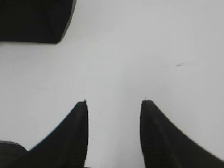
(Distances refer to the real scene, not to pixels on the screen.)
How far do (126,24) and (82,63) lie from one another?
0.123m

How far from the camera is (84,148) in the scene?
0.355ft

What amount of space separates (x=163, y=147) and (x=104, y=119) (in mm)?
261

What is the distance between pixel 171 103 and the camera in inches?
13.57

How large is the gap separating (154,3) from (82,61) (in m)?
0.203

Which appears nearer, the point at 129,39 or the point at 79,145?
the point at 79,145

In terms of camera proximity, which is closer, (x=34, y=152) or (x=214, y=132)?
(x=34, y=152)

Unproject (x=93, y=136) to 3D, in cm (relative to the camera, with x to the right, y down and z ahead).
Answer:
(-2.6, 7.6, 32.5)

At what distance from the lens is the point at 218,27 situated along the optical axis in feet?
1.369

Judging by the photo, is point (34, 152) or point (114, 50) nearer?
point (34, 152)

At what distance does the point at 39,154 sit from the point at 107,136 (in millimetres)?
257

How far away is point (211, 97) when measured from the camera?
348 mm

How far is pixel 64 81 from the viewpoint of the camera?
0.370 m

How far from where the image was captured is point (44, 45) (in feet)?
1.344

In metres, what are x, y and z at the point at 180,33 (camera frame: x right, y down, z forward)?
(0.131, -0.096, 0.412)

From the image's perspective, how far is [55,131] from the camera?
3.46 inches

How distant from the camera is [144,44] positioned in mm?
403
